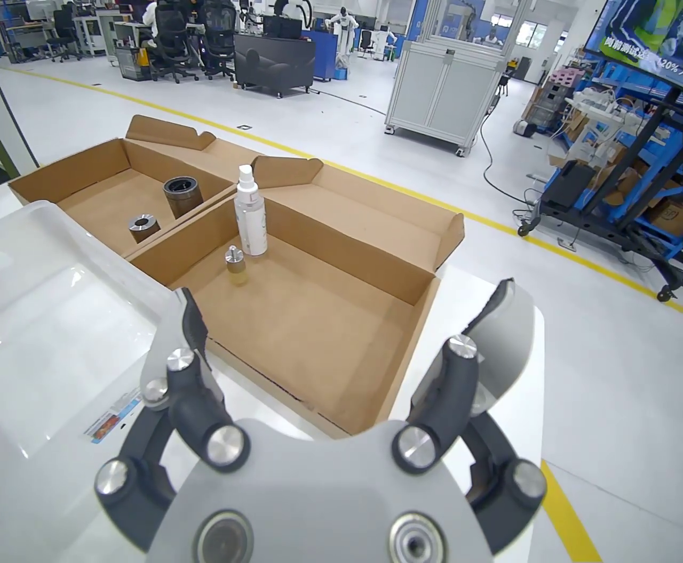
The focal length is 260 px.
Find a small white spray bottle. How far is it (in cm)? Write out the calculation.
Location: (249, 206)
Opposite edges: (236, 211), (264, 209)
Size in the image = √((264 - 236)² + (211 - 209)²) = 28 px
True size ≈ 3.9 cm
Distance = focal length · true size / size in the image = 260 · 3.9 / 28 = 36.2 cm
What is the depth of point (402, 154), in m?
2.486
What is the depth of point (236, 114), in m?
2.769
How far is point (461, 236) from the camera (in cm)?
35.6
